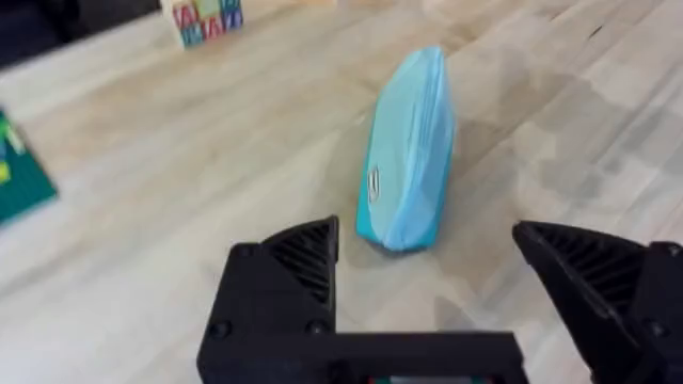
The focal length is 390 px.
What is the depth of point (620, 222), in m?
0.415
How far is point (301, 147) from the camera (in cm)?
42.3
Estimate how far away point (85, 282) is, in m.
0.327
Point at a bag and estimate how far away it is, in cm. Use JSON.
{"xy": [407, 170], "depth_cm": 30.5}
